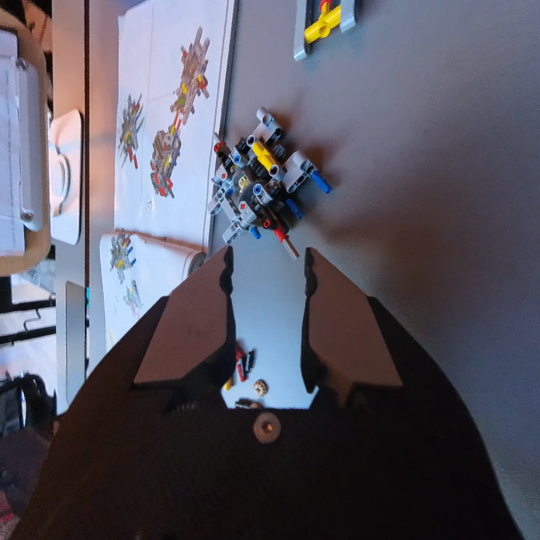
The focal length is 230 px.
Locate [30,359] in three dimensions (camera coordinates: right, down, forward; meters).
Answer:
(-3.148, 1.181, 2.978)

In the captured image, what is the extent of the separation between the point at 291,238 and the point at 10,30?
1.520 ft

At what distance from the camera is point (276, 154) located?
158mm

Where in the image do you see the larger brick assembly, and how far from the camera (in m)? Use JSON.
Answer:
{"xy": [257, 175], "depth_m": 0.157}

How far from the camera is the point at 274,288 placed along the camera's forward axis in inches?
7.11

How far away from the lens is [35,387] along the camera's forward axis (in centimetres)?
170.8

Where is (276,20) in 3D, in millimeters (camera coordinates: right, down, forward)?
(5, -186, 169)

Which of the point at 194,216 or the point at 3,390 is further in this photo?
the point at 3,390

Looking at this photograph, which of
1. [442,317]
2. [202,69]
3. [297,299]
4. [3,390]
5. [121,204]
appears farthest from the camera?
[3,390]

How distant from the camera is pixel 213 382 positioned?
70 millimetres

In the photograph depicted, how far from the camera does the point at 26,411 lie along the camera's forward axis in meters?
1.71

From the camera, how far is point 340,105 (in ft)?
0.48

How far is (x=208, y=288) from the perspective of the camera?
0.10m

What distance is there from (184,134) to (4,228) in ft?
0.92

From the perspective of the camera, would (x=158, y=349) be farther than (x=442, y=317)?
No

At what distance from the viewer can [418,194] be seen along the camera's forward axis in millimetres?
126

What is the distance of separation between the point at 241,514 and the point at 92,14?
57.8 centimetres

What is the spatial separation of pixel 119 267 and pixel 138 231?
0.06m
